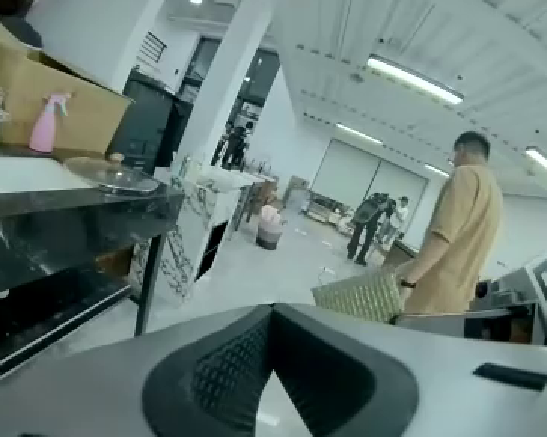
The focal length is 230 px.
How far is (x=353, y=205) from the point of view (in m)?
4.986

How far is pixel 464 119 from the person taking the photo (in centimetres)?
282.0

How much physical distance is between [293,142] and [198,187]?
13.053 ft

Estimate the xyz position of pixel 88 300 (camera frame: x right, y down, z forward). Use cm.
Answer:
(-68.2, 32.3, 68.9)

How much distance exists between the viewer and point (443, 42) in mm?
1635

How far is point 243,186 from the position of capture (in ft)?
7.962

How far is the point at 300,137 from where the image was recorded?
4.808 meters

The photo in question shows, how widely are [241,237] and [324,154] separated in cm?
290.2

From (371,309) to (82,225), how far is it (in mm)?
546

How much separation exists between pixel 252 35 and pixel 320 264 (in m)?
2.964

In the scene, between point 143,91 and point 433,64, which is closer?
point 143,91

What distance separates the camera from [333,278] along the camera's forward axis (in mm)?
3033

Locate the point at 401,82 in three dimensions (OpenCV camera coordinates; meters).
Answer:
(1.922, -1.975, 2.770)

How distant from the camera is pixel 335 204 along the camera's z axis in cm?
506.3

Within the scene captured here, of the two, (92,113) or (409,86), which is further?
(409,86)

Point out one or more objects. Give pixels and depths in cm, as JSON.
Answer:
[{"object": "lid", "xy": [115, 172], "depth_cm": 65.0}]

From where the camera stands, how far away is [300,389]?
0.087m

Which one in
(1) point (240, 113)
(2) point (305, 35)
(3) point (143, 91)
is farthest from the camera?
(1) point (240, 113)
